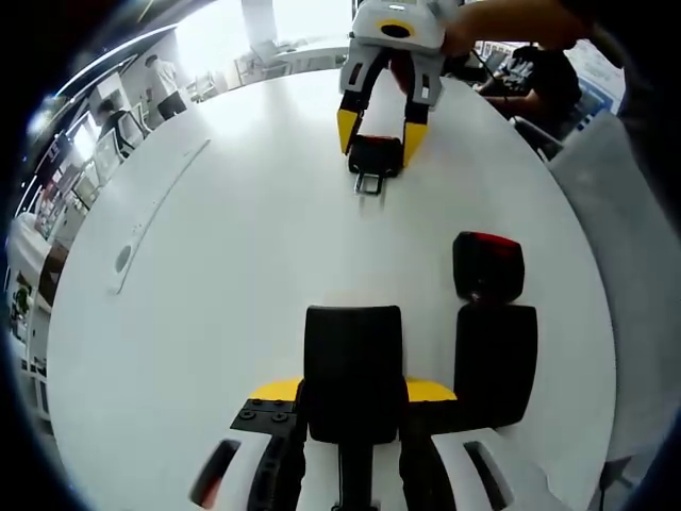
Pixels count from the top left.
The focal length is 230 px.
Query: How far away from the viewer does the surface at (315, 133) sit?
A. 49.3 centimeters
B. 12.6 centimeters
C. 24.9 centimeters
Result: C.
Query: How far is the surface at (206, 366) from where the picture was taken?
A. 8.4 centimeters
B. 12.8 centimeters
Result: B.
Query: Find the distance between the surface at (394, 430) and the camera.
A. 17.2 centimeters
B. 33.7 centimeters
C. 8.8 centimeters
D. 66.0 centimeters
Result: C.
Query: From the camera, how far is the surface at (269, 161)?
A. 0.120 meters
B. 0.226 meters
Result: B.
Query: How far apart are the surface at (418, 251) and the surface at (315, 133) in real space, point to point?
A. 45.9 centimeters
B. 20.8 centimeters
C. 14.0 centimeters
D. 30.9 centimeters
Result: B.
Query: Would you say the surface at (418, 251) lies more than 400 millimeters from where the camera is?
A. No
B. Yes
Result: A.
